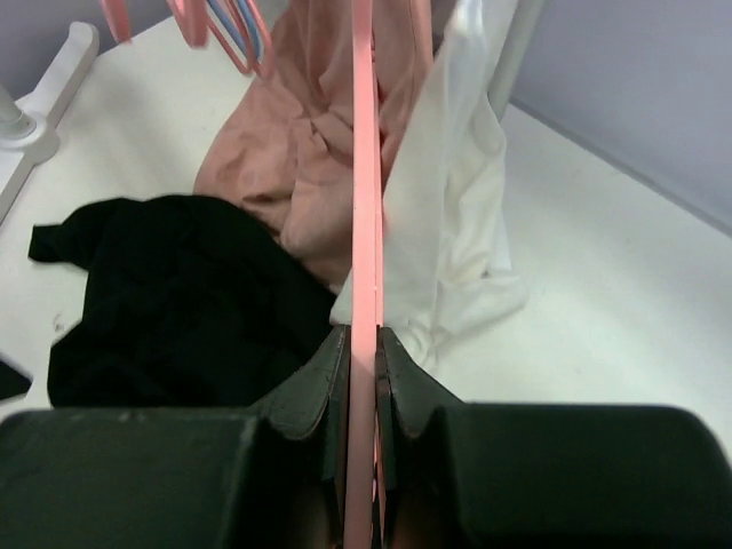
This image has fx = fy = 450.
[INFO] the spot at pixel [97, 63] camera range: 0.57m
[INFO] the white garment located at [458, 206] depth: 0.46m
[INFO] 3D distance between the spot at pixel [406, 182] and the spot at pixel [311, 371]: 0.15m
